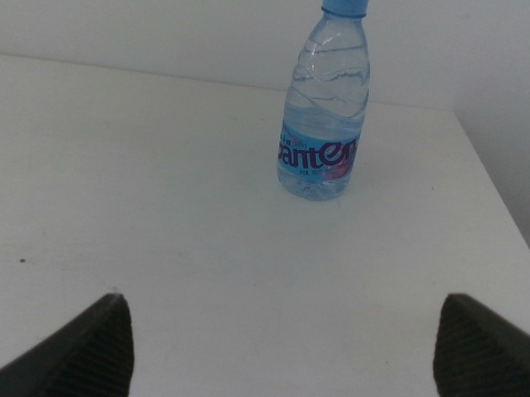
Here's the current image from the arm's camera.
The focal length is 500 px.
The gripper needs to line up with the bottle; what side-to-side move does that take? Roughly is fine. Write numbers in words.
right by five centimetres
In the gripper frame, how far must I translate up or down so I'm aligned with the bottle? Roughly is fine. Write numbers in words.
up by two centimetres
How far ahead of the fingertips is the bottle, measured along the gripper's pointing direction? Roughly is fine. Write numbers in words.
twenty-nine centimetres
